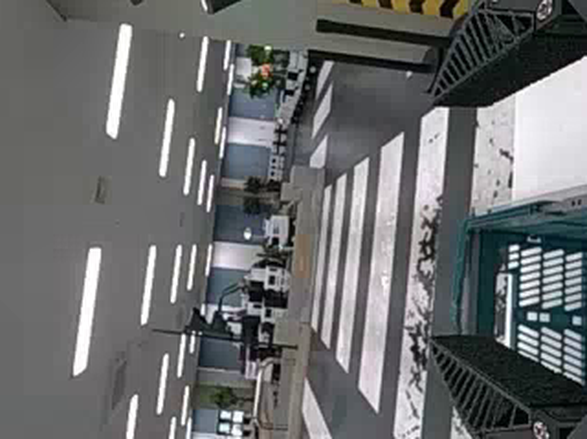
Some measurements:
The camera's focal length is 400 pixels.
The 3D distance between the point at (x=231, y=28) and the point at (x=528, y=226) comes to two hundred ninety-one centimetres.
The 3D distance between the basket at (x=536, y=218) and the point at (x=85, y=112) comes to three hundred seventy-eight centimetres.
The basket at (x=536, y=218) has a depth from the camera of thirty-five centimetres.
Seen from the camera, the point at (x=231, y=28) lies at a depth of two hundred eighty-six centimetres.
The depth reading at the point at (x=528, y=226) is forty centimetres.
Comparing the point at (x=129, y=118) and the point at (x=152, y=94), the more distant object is the point at (x=152, y=94).
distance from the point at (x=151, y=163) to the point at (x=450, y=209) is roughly four hundred fifty-two centimetres
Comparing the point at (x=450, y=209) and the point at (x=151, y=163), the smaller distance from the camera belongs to the point at (x=450, y=209).
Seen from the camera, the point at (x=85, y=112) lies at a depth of three hundred forty centimetres.
